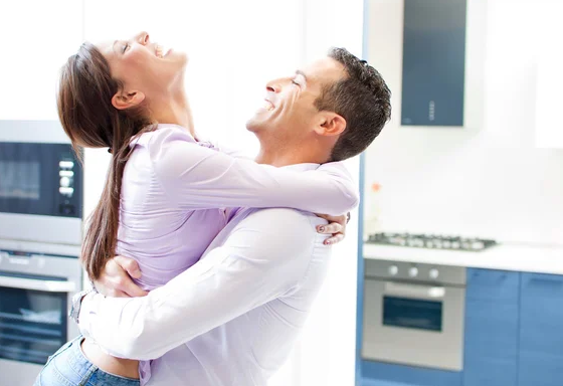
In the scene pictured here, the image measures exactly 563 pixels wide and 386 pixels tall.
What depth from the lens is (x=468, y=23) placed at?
13.7 feet

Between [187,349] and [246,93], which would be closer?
[187,349]

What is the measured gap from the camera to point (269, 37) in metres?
2.73

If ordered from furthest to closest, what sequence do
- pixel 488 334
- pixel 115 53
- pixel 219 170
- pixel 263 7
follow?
1. pixel 488 334
2. pixel 263 7
3. pixel 115 53
4. pixel 219 170

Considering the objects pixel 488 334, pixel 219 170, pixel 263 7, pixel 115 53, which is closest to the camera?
pixel 219 170

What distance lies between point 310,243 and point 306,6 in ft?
5.35

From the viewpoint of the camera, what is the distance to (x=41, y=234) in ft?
9.75

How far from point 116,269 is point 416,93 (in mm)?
3187

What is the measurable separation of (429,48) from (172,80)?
114 inches

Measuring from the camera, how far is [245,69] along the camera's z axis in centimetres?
276

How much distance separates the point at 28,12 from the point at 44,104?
0.40m

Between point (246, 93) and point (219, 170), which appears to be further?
point (246, 93)

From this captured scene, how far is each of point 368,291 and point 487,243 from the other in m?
0.82

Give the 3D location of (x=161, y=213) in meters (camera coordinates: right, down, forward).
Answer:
(-0.25, 0.04, 1.43)

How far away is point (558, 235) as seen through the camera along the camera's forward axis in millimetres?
4361

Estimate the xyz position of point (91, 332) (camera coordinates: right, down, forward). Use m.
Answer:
(-0.39, 0.29, 1.42)

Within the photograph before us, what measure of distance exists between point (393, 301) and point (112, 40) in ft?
9.55

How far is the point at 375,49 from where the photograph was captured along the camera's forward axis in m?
4.88

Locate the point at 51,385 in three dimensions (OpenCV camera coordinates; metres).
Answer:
(-0.51, 0.42, 1.52)

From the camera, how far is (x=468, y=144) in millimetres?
4588

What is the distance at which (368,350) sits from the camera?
4.27 meters

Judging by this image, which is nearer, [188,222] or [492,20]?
[188,222]

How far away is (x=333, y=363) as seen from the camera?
9.24ft
